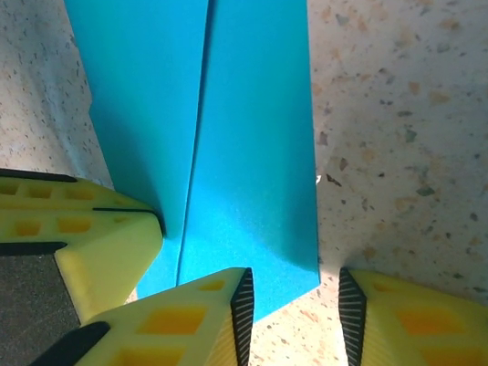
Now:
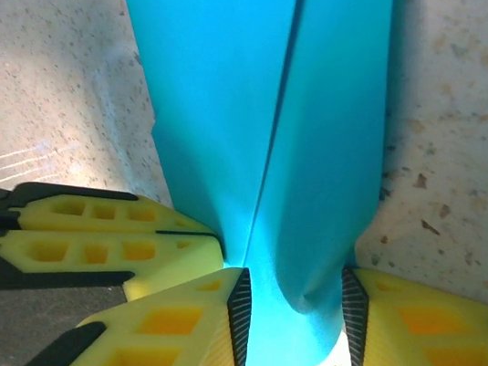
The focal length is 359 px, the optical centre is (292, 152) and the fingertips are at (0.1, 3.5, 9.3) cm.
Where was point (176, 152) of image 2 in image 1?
[114, 132]
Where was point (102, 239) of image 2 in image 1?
[36, 215]
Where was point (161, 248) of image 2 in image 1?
[97, 223]
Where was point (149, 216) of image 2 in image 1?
[87, 196]
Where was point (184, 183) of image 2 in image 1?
[123, 162]
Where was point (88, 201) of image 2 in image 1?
[23, 182]
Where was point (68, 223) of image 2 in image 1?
out of view
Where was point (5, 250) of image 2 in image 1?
out of view
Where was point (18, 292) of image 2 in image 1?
out of view
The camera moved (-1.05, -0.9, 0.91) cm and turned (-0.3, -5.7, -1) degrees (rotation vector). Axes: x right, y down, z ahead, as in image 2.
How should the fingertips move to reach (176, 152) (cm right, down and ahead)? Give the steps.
Same point in image 1: (114, 132)
Lens distortion: small
Corrected for the turn = (114, 132) rotated by (0.3, 5.7, 1) degrees = (157, 128)
Parallax in y = 128 - 152 = -24 px
Pixels from centre = 128 - 152 = -24 px
Depth = (focal length * move down - pixels from centre * move ahead) / parallax = (359 * (-0.9) - (-24) * 0.91) / (-24) = (-323.1 - (-21.84)) / (-24) = -301.26 / (-24) = 12.6 cm
Right of the camera = (x - centre x) * depth / focal length = (176 - 292) * 12.6 / 359 = -4.1 cm
Down from the camera = (y - centre y) * depth / focal length = (152 - 152) * 12.6 / 359 = 0.0 cm
Offset = (right, down, depth) - fingertips = (-4.1, 0.0, 12.6) - (0.1, 3.5, 9.3) = (-4.2, -3.5, 3.3) cm
Is that point where the fingertips would close? no
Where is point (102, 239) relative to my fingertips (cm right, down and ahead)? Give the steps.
Same point in image 1: (36, 215)
Lens distortion: small
Corrected for the turn = (36, 215) rotated by (0.3, 5.7, 1) degrees = (86, 205)
Parallax in y = 205 - 239 = -34 px
Pixels from centre = 205 - 152 = 53 px
Depth = (focal length * move down - pixels from centre * move ahead) / parallax = (359 * (-0.9) - 53 * 0.91) / (-34) = (-323.1 - 48.23) / (-34) = -371.33 / (-34) = 10.9 cm
Right of the camera = (x - centre x) * depth / focal length = (102 - 292) * 10.9 / 359 = -5.8 cm
Down from the camera = (y - centre y) * depth / focal length = (239 - 152) * 10.9 / 359 = 2.6 cm
Offset = (right, down, depth) - fingertips = (-5.8, 2.6, 10.9) - (0.1, 3.5, 9.3) = (-5.9, -0.9, 1.6) cm
Is that point where the fingertips would close? no
